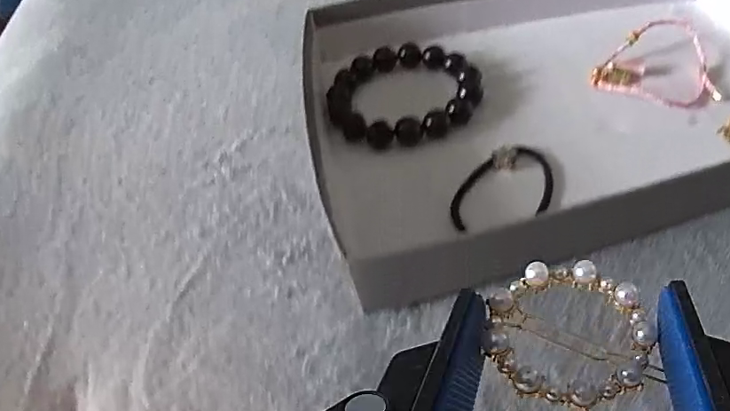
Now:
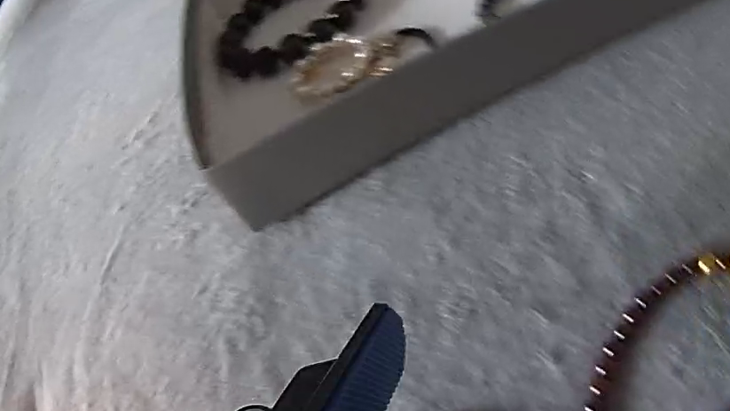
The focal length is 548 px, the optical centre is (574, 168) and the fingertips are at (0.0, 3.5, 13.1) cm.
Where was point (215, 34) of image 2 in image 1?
[325, 84]
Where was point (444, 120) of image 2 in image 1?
[562, 256]
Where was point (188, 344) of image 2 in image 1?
[280, 403]
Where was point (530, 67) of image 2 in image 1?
[640, 227]
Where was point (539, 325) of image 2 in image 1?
out of view
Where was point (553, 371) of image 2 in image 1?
out of view
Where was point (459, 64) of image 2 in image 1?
[587, 217]
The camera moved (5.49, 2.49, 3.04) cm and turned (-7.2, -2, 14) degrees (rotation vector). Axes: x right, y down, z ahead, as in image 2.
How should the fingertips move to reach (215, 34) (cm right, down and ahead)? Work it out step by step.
In image 1: (325, 84)
Lens distortion: too large to triangulate
Depth ≈ 24.9 cm
Right of the camera ≈ -19.9 cm
Down from the camera ≈ -7.4 cm
Offset = (right, down, depth) − fingertips = (-19.9, -7.4, 24.9) − (0.0, 3.5, 13.1) = (-19.9, -10.9, 11.8) cm
Is that point where the fingertips would close? no
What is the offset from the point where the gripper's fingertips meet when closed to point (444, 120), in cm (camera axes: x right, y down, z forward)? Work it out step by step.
In image 1: (562, 256)
Lens distortion: small
Corrected for the turn = (562, 256) rotated by (7.2, 2, -14) degrees = (594, 185)
Shift in x = 594 − 444 = 150 px
Pixels from centre = 594 − 574 = 20 px
Depth = (focal length × move right − pixels from centre × move ahead) / shift = (548 × 5.49 − 20 × 3.04) / 150 = (3008.52 − 60.8) / 150 = 2947.72 / 150 = 19.7 cm
Right of the camera = (x − centre x) × depth / focal length = (444 − 574) × 19.7 / 548 = -4.7 cm
Down from the camera = (y − centre y) × depth / focal length = (120 − 168) × 19.7 / 548 = -1.7 cm
Offset = (right, down, depth) − fingertips = (-4.7, -1.7, 19.7) − (0.0, 3.5, 13.1) = (-4.7, -5.2, 6.6) cm
Is that point where the fingertips would close? no
